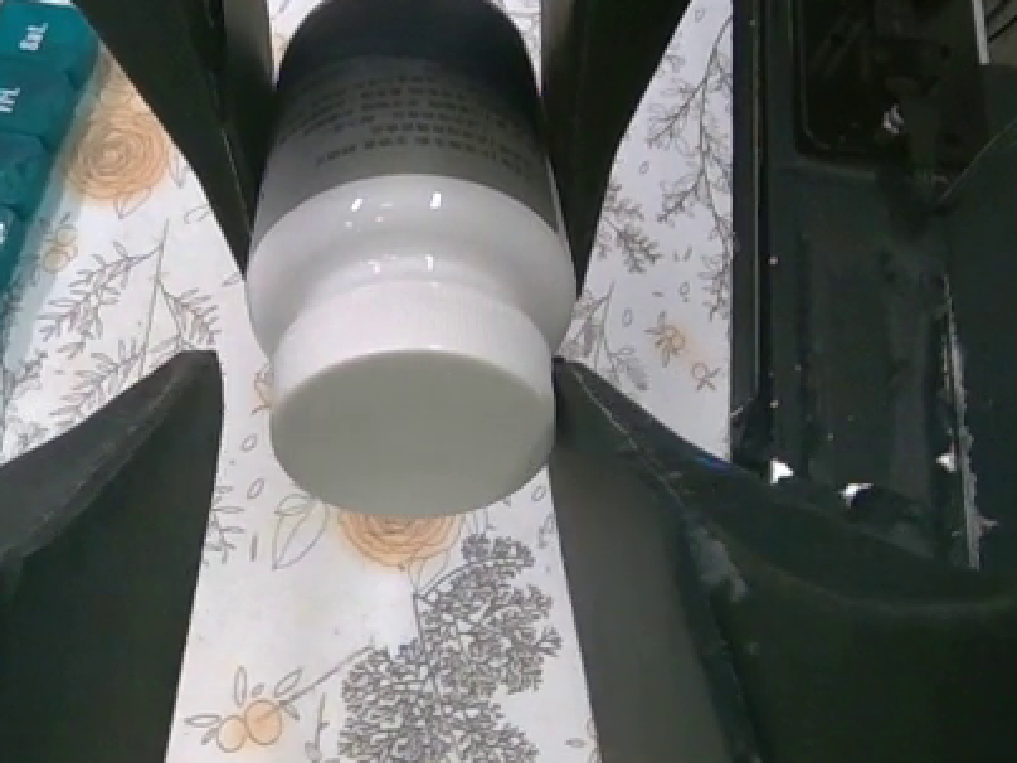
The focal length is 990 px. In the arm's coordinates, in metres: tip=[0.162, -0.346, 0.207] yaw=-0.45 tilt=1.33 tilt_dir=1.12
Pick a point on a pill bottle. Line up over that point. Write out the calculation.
Pill bottle: pixel (414, 288)
Spot straight below the gripper: (381, 380)
Error right in the picture ~ 0.005 m
Error up in the picture ~ 0.004 m
Picture right, in the arm's axes = (cos(yaw), sin(yaw)) = (cos(-0.45), sin(-0.45)) = (0.900, -0.435)
Picture up, in the arm's axes = (-sin(yaw), cos(yaw)) = (0.435, 0.900)
Move = error right * picture right + error up * picture up = 0.005 * (0.900, -0.435) + 0.004 * (0.435, 0.900) = (0.006, 0.001) m
Target = tip + move = (0.162, -0.346) + (0.006, 0.001) = (0.168, -0.345) m
Length of the move = sqrt(0.006**2 + 0.001**2) = 0.006 m
Already lined up (within 0.02 m)? 0.006 < 0.02, so yes
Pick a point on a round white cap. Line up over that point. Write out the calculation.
Round white cap: pixel (414, 409)
Spot straight below the gripper: (381, 380)
Error right in the picture ~ 0.005 m
Error up in the picture ~ -0.010 m
Picture right, in the arm's axes = (cos(yaw), sin(yaw)) = (cos(-0.45), sin(-0.45)) = (0.900, -0.435)
Picture up, in the arm's axes = (-sin(yaw), cos(yaw)) = (0.435, 0.900)
Move = error right * picture right + error up * picture up = 0.005 * (0.900, -0.435) + (-0.010) * (0.435, 0.900) = (0.000, -0.011) m
Target = tip + move = (0.162, -0.346) + (0.000, -0.011) = (0.162, -0.357) m
Length of the move = sqrt(0.000**2 + (-0.011)**2) = 0.011 m
Already lined up (within 0.02 m)? 0.011 < 0.02, so yes
